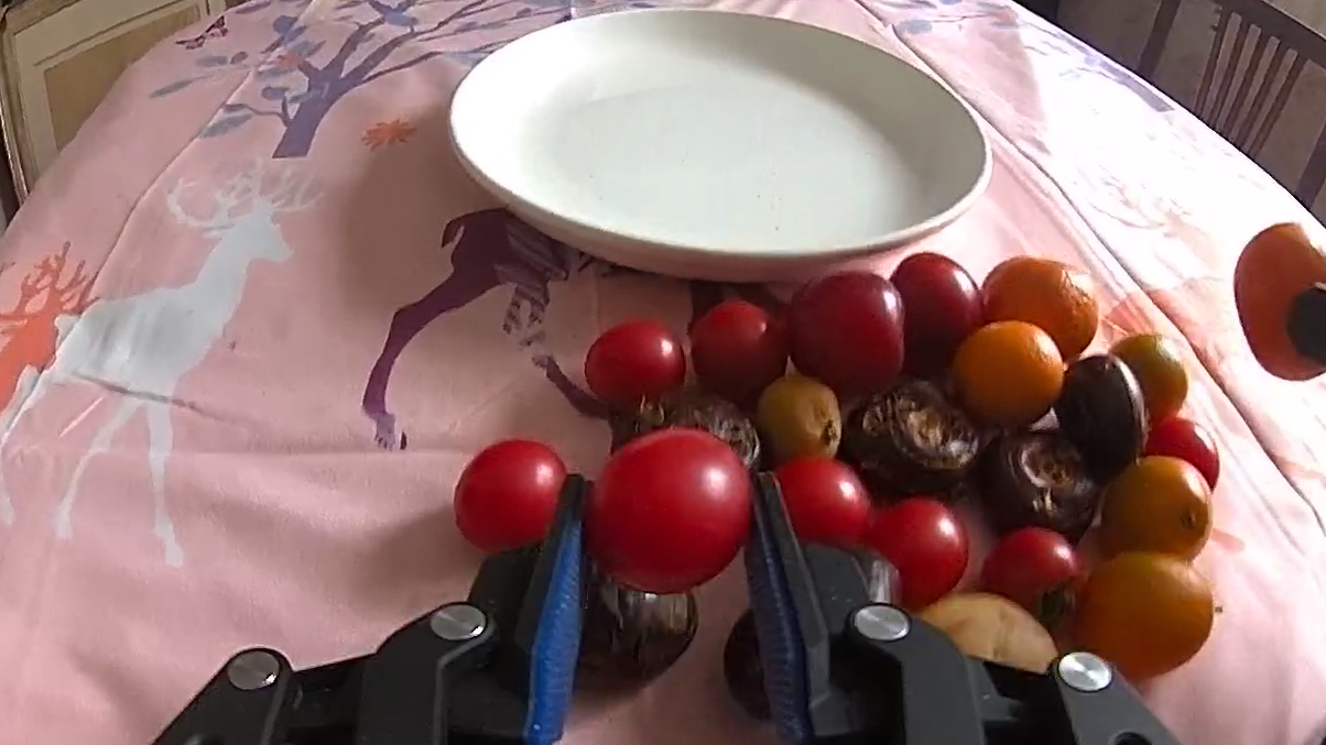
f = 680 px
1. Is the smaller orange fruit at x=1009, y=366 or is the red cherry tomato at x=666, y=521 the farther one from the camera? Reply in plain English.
The smaller orange fruit is farther.
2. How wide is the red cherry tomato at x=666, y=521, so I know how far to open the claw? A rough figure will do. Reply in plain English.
Best guess: 27 mm.
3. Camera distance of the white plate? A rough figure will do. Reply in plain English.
331 mm from the camera.
